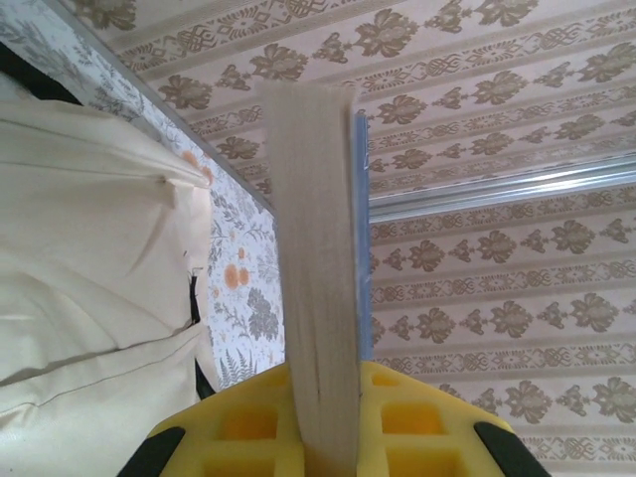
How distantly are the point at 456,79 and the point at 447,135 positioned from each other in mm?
128

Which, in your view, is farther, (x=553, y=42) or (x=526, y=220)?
(x=526, y=220)

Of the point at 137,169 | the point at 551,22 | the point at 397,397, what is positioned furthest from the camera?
the point at 551,22

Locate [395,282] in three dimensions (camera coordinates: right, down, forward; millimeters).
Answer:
(151, 89, 794)

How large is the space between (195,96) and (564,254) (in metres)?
0.685

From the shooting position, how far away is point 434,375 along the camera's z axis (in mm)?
710

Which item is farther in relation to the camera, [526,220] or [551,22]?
[526,220]

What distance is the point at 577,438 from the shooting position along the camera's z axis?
608 mm

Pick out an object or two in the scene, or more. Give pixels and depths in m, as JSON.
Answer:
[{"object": "student bag", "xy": [88, 248], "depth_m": 0.291}, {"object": "blue book", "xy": [314, 229], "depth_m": 0.055}]

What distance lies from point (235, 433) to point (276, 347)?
68.6 centimetres

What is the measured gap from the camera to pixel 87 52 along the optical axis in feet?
1.297

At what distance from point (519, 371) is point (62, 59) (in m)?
0.775

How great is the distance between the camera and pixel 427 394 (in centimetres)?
7.2

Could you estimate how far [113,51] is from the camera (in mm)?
450

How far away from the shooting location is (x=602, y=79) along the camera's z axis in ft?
1.721

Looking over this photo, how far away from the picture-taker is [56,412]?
263mm

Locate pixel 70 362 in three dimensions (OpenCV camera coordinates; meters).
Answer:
(-0.182, 0.089, 0.277)

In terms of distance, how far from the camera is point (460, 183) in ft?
2.569
